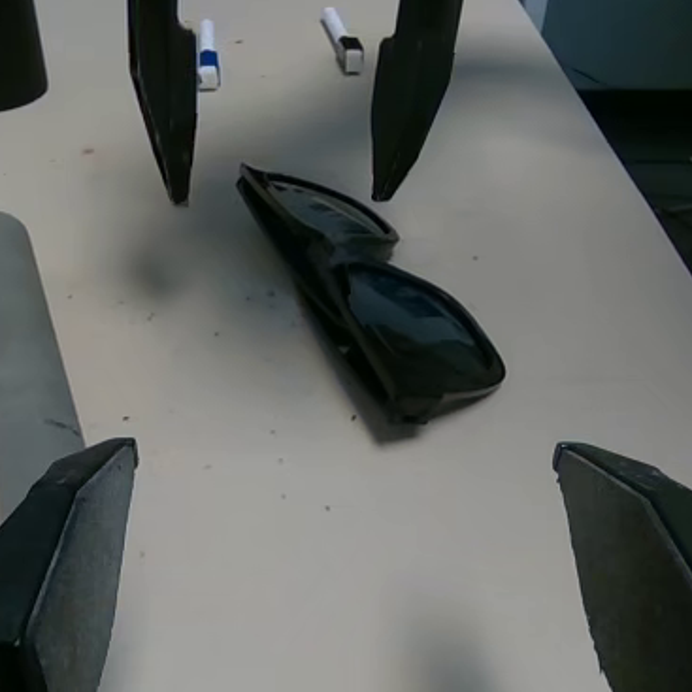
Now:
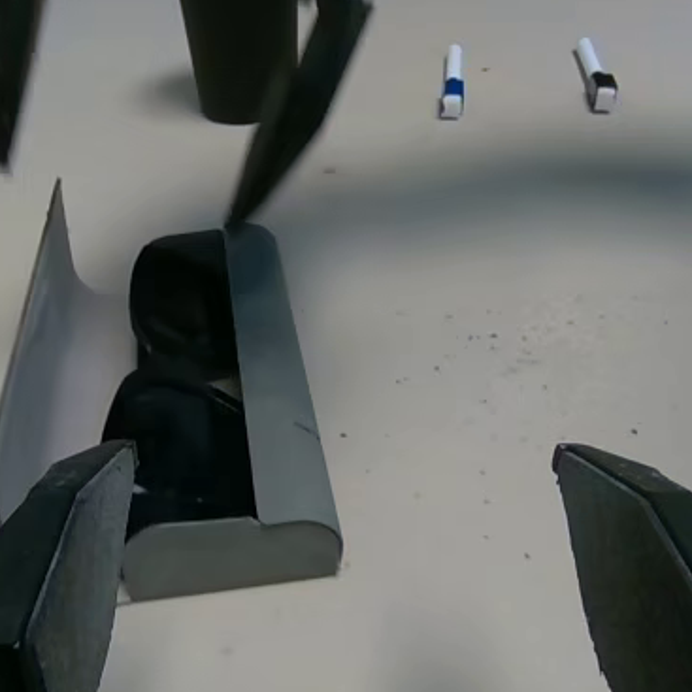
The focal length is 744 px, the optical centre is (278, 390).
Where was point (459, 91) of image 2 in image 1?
[213, 62]
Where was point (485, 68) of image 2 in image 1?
[238, 41]
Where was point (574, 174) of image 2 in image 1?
[332, 135]
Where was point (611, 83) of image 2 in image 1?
[357, 46]
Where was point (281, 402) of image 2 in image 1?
[31, 399]
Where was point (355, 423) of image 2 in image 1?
[126, 410]
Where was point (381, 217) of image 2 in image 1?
[143, 194]
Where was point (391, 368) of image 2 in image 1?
[161, 348]
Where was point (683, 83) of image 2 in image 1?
hidden
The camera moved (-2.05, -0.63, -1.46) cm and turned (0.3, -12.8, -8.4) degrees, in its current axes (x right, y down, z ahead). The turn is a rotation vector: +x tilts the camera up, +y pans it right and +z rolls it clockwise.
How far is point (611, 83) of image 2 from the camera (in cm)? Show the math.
Match in image 1: (357, 46)
Lens distortion: small
Corrected for the turn = (357, 46) rotated by (-0.3, 12.8, 8.4) degrees = (585, 59)
Disparity in x = 585 − 611 = -26 px
Pixels from centre = 585 − 278 = 307 px
Depth = (focal length × move right − pixels from centre × move ahead) / disparity = (744 × (-2.05) − 307 × (-1.46)) / (-26) = (-1525.2 − (-448.22)) / (-26) = -1076.98 / (-26) = 41.4 cm
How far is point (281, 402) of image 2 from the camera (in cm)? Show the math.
Match in image 1: (31, 399)
Lens distortion: small
Corrected for the turn = (31, 399) rotated by (-0.3, 12.8, 8.4) degrees = (206, 380)
Disparity in x = 206 − 281 = -75 px
Pixels from centre = 206 − 278 = -72 px
Depth = (focal length × move right − pixels from centre × move ahead) / disparity = (744 × (-2.05) − (-72) × (-1.46)) / (-75) = (-1525.2 − 105.12) / (-75) = -1630.32 / (-75) = 21.7 cm
